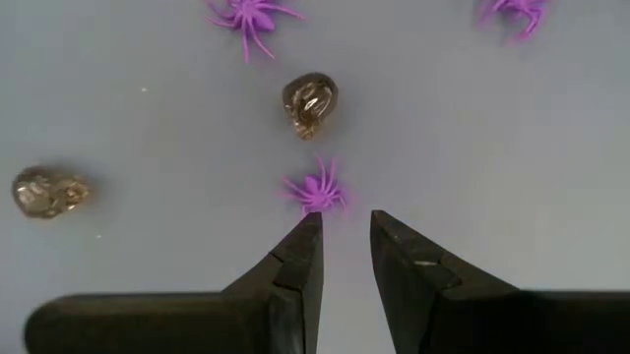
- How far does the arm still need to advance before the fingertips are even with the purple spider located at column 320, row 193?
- 0.029 m
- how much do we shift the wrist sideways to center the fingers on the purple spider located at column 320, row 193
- left by 0.007 m
